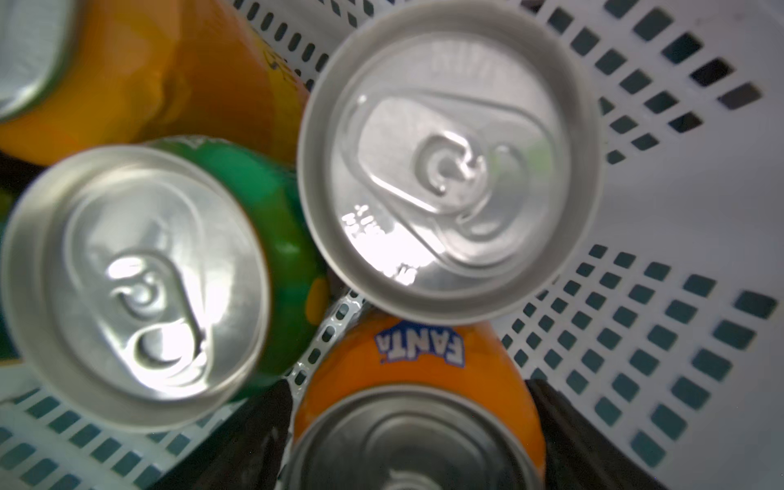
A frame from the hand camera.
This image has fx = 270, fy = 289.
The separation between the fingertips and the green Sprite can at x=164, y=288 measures 0.075 m.
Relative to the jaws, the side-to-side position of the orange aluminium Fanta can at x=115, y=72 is 0.065 m left.
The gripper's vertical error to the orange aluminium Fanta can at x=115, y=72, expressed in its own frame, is 0.092 m up.
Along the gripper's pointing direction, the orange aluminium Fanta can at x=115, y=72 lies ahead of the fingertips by 0.008 m.
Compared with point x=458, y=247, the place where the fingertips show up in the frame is lower.
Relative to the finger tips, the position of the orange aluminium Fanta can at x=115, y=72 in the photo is higher.
